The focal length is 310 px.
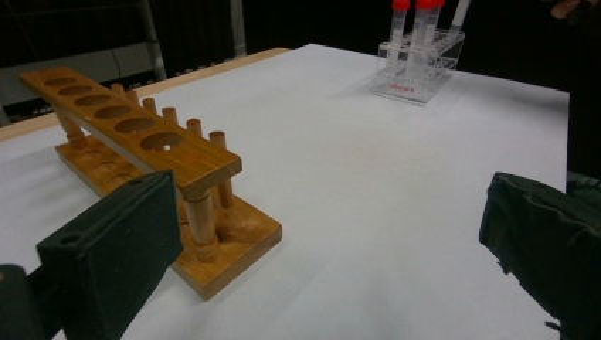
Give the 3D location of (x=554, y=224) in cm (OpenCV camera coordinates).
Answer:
(5.4, 1.1, 6.5)

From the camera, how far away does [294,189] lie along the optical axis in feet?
0.901

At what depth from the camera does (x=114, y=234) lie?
0.062 meters

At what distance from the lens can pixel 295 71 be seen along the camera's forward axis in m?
0.555

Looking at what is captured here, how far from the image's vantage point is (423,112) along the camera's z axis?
1.366 feet

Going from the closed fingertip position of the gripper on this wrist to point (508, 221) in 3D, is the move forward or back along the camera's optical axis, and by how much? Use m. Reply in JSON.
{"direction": "back", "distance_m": 0.036}

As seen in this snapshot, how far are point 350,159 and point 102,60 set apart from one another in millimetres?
1715

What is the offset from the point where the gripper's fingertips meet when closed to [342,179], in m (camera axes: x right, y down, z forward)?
(0.029, 0.000, 0.174)

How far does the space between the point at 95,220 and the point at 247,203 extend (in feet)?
0.568

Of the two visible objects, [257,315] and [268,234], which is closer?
[257,315]

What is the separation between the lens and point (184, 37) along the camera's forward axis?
2.294 meters

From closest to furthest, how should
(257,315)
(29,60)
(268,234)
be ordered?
(257,315) → (268,234) → (29,60)

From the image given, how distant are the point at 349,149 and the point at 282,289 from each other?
0.183m

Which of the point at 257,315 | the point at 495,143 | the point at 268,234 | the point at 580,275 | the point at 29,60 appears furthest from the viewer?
the point at 29,60

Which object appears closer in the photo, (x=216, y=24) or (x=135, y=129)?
(x=135, y=129)

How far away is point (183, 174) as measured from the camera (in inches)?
5.63

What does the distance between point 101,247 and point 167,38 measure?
2.513 meters

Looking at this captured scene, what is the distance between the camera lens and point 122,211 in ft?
0.214

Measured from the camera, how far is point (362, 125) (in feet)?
1.253

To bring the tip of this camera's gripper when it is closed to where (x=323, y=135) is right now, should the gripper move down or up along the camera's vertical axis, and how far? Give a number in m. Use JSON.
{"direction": "up", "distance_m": 0.049}

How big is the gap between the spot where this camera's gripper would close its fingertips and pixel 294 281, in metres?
0.104

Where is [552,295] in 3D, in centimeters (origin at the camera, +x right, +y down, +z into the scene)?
(5.5, 2.7, 6.7)

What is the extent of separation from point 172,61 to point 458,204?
2.447 m

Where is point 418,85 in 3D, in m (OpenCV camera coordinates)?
(0.167, -0.121, 0.435)

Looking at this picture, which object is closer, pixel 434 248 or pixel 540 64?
pixel 434 248

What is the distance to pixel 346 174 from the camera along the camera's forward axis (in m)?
0.294

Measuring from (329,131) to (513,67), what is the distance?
793 millimetres
